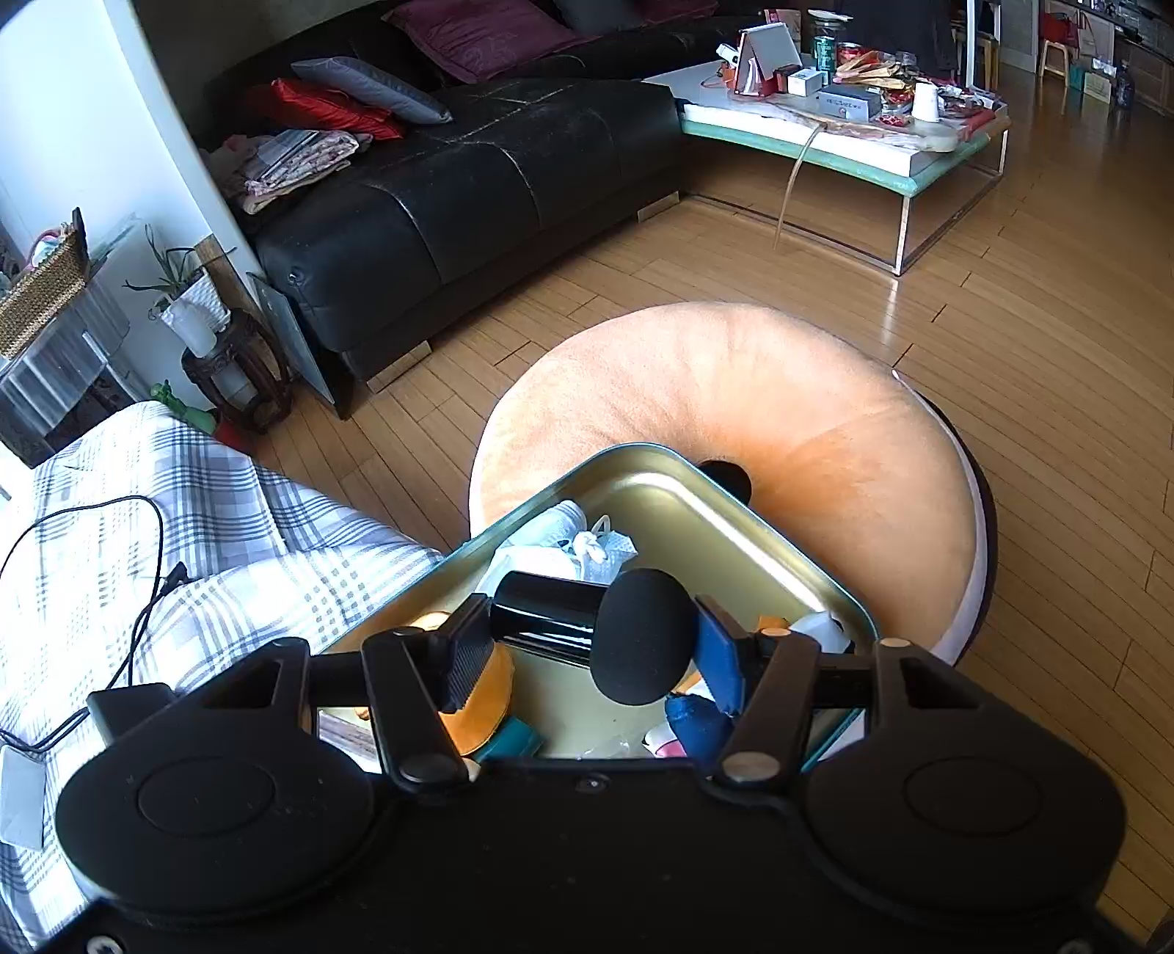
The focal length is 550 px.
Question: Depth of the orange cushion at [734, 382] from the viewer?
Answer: It's about 379 millimetres away.

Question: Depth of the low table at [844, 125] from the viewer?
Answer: It's about 849 millimetres away.

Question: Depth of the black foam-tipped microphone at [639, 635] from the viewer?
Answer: It's about 125 millimetres away.

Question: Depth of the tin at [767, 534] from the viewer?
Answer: It's about 274 millimetres away.

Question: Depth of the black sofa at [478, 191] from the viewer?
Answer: It's about 931 millimetres away.

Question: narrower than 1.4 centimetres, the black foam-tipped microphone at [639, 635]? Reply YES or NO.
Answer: NO

